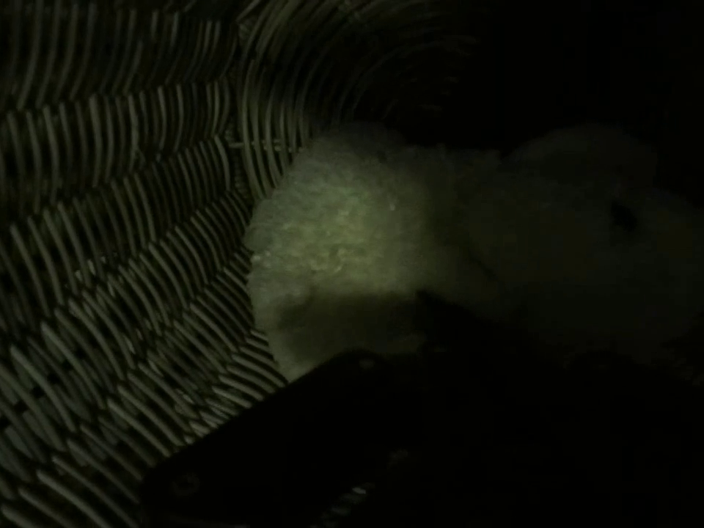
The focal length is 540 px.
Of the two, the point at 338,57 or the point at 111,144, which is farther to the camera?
the point at 338,57

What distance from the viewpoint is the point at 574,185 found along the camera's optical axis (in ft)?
0.48

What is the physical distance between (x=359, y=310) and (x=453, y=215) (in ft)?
0.12

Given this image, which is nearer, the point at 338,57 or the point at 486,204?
the point at 486,204

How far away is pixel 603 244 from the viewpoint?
140 mm

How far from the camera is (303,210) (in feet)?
0.51

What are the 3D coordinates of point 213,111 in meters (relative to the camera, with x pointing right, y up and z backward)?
(-0.057, 0.063, -0.221)

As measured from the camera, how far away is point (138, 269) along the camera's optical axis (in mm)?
187

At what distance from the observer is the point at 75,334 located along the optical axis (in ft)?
0.53

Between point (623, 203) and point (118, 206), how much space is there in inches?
6.12

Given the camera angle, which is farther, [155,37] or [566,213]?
[155,37]

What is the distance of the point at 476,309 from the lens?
0.15 metres

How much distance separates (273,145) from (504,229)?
12.4 cm

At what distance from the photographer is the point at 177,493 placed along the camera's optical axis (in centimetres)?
8.2

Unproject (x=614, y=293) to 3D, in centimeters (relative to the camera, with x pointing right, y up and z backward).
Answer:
(6.8, -0.8, -14.1)

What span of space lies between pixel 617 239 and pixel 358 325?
7.2 cm

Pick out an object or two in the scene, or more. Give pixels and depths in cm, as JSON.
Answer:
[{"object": "plush teddy bear", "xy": [340, 226], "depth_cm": 15.3}]

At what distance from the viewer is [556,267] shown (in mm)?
143
